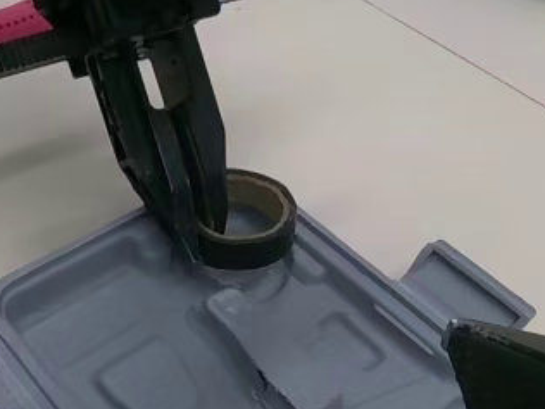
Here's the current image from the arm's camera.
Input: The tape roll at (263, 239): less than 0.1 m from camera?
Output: nope
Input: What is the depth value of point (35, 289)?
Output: roughly 21.3 cm
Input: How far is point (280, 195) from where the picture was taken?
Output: roughly 24.4 cm
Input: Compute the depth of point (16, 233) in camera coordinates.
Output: roughly 24.7 cm
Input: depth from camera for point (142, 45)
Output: roughly 21.4 cm
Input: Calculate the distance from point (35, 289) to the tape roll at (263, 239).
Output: roughly 7.7 cm
